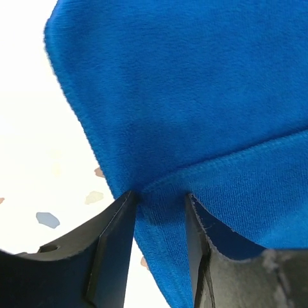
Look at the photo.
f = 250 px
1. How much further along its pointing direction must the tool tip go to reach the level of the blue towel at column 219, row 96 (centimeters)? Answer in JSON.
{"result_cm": 3.0}
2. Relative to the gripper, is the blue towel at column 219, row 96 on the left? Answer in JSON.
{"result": false}
